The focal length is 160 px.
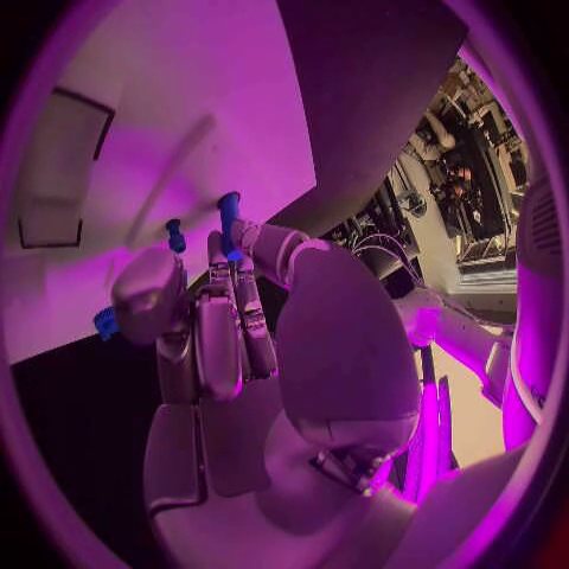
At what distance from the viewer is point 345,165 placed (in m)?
0.190

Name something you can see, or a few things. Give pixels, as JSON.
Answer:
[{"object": "blue peg", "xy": [229, 221]}]

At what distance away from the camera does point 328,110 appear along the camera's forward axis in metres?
0.095

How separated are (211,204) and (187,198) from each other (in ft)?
0.082

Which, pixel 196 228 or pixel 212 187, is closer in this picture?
pixel 212 187

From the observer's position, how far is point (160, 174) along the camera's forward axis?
0.069 metres

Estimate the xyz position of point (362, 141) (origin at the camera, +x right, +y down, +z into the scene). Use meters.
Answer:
(0.100, -0.141, 0.151)

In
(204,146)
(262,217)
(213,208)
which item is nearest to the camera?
(204,146)

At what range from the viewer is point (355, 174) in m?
0.232

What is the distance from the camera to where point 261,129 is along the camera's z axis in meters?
0.088

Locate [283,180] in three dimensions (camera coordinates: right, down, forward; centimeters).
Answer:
(0.3, -9.0, 15.8)

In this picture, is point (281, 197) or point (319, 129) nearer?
point (319, 129)

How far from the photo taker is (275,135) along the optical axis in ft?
0.322

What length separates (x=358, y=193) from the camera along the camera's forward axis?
0.341 metres

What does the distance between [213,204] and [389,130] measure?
0.760ft

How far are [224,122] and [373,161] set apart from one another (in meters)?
0.256

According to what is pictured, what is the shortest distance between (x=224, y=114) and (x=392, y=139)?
0.245 m

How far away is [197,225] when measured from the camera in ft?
0.437
